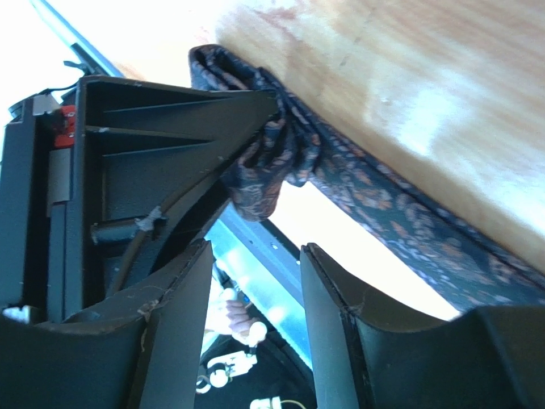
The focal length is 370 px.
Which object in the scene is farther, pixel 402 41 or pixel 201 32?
pixel 201 32

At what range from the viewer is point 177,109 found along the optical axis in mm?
151

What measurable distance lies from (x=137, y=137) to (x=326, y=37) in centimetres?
7.7

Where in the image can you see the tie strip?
[416, 225]

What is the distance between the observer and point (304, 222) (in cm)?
25.5

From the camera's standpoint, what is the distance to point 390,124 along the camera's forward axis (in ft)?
0.412

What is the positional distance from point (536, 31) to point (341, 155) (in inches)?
3.20

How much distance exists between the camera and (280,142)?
156 millimetres

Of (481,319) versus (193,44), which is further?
(193,44)

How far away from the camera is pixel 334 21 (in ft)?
0.378

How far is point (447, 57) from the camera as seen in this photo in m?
0.094

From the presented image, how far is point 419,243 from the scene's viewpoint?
144 millimetres

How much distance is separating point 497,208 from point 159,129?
0.122 m

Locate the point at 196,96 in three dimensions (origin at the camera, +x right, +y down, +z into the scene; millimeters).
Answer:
(-32, -45, 152)

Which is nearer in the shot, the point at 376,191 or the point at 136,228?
the point at 136,228

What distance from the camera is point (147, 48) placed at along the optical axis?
0.281m

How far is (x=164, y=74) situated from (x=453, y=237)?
249 millimetres

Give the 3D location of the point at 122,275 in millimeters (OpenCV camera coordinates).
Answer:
(-46, 22, 109)
